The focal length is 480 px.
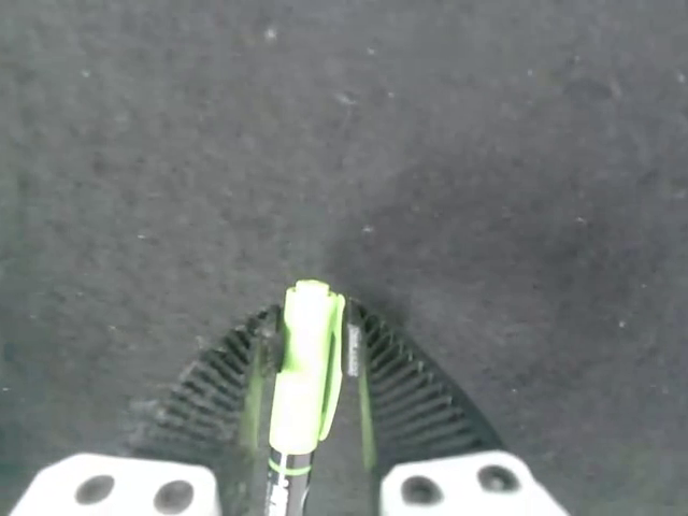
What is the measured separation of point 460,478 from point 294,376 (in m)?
0.056

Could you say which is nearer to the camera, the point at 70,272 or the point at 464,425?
the point at 464,425

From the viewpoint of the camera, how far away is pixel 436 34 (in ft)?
0.361

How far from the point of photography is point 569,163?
0.122 meters

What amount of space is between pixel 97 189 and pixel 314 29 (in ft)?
0.228

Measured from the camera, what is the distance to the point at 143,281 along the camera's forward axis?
13.9cm

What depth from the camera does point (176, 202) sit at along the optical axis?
0.128 m

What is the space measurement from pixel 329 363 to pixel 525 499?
2.53 inches

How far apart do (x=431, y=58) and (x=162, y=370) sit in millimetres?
120

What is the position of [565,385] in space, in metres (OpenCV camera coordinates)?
(0.065, 0.039, 0.149)

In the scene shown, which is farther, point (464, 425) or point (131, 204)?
point (131, 204)

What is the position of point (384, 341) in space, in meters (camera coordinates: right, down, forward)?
(0.007, 0.019, 0.112)

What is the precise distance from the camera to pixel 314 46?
11.2 centimetres

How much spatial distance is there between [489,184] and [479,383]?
6.4 cm

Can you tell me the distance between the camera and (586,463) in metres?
0.164

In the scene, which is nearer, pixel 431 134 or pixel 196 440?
pixel 196 440

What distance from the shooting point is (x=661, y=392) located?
5.87 inches

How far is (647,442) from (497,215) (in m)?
0.098

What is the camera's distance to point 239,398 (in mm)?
94

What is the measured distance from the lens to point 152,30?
0.112 metres

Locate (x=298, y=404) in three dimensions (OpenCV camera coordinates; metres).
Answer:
(-0.014, 0.037, 0.123)
